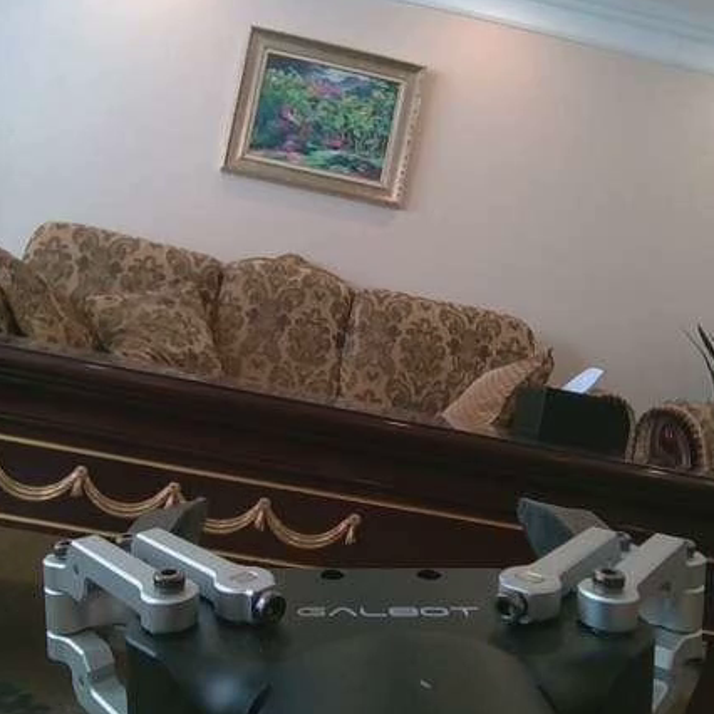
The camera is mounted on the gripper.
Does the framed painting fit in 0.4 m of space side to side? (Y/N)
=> N
